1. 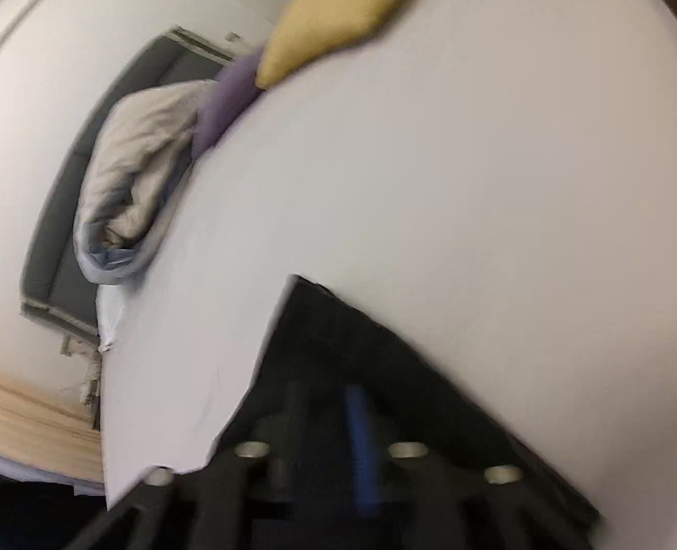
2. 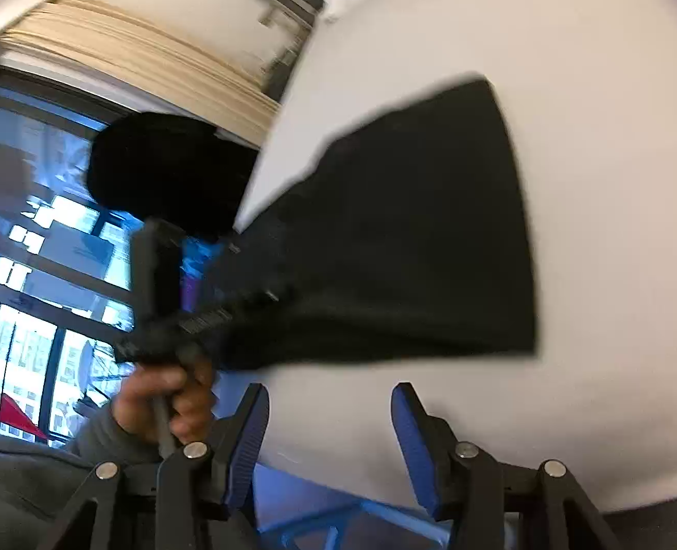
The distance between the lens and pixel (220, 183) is 1251mm.
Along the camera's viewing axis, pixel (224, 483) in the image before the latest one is 59mm out.
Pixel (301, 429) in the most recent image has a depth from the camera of 250mm.
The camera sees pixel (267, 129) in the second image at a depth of 1878mm.
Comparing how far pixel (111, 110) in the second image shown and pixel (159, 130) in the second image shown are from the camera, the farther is pixel (111, 110) in the second image shown.
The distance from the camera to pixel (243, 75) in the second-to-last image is 708mm.
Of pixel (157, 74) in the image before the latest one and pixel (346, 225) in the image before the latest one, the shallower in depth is pixel (346, 225) in the image before the latest one.
